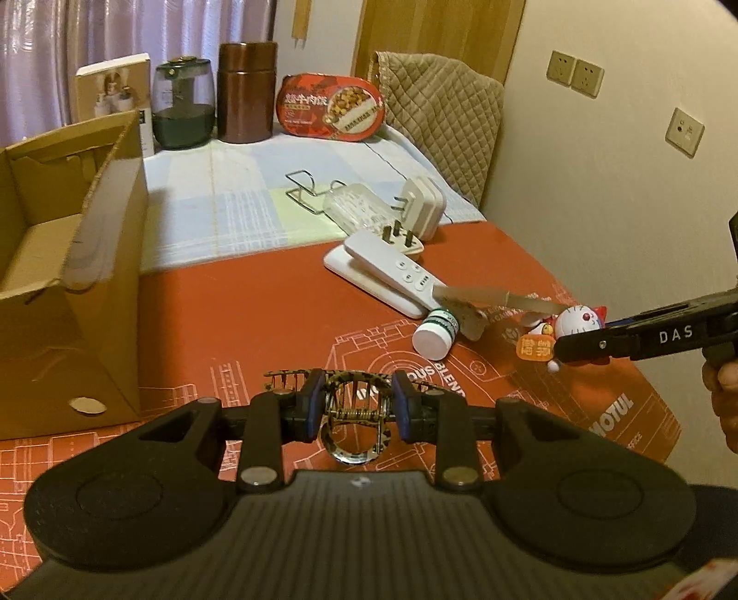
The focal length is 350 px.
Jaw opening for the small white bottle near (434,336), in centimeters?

About 3.0 cm

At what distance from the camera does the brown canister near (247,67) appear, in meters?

About 0.484 m

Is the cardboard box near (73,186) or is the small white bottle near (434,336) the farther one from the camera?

The cardboard box

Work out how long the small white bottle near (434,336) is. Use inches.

About 1.7 in

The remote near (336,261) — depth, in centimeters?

About 33.8 cm

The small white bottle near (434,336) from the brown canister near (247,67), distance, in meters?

About 0.543 m

